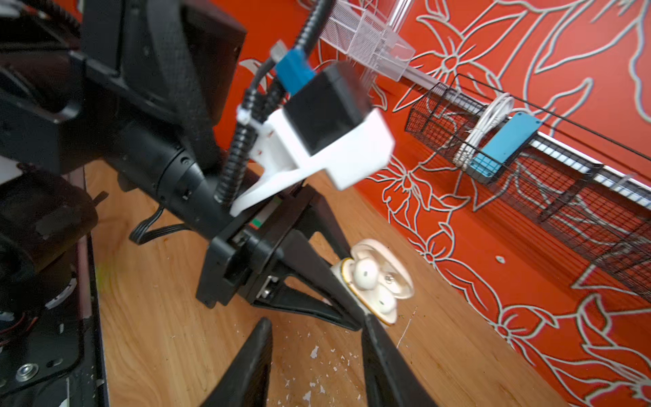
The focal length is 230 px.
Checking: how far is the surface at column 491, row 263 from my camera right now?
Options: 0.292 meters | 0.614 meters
0.614 meters
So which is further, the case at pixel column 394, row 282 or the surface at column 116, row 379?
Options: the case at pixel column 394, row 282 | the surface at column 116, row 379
the surface at column 116, row 379
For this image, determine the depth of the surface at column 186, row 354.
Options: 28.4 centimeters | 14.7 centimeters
28.4 centimeters
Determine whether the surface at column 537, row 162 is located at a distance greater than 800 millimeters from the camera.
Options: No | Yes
No
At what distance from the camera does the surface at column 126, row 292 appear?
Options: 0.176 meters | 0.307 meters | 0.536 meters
0.307 meters
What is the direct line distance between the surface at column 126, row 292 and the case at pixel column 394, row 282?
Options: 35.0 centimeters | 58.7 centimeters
35.0 centimeters
